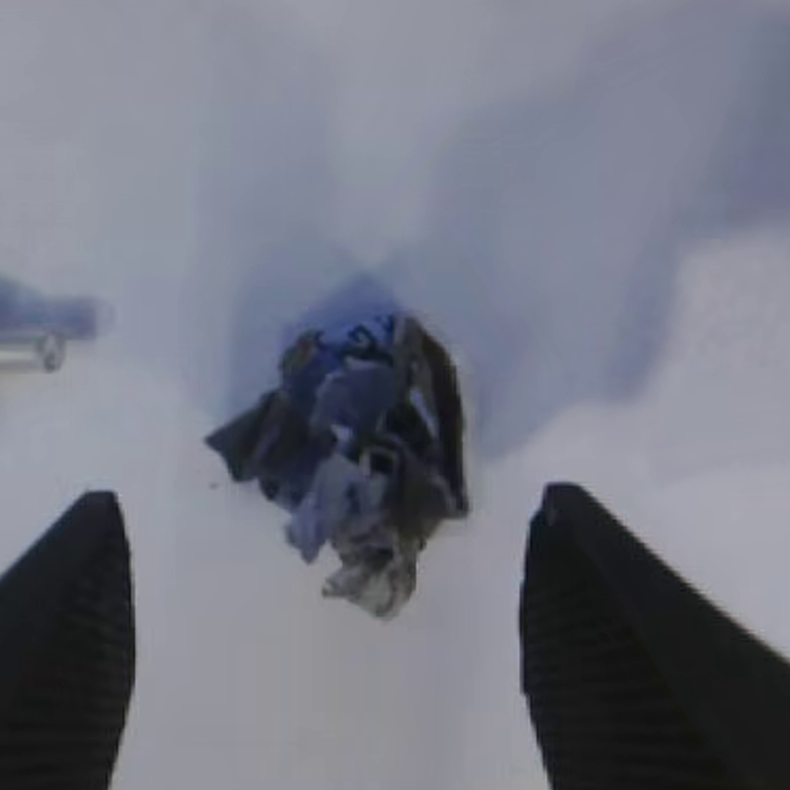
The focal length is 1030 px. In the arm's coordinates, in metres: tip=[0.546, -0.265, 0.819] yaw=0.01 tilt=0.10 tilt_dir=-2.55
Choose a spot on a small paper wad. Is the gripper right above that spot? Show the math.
Small paper wad: at (351, 455)
Where the gripper would land: (319, 517)
Gap right in the picture ≈ 0.004 m
Gap up in the picture ≈ 0.007 m
Picture right, in the arm's axes = (cos(yaw), sin(yaw)) = (cos(0.01), sin(0.01)) = (1.000, 0.010)
Picture up, in the arm's axes = (-sin(yaw), cos(yaw)) = (-0.010, 1.000)
Move = gap right × picture right + gap up × picture up = 0.004 × (1.000, 0.010) + 0.007 × (-0.010, 1.000) = (0.004, 0.007) m
Goal = tip + move = (0.546, -0.265) + (0.004, 0.007) = (0.550, -0.258) m
Length of the move = √(0.004² + 0.007²) = 0.008 m
Lined up (within 0.02 m)? 0.008 < 0.02, so yes
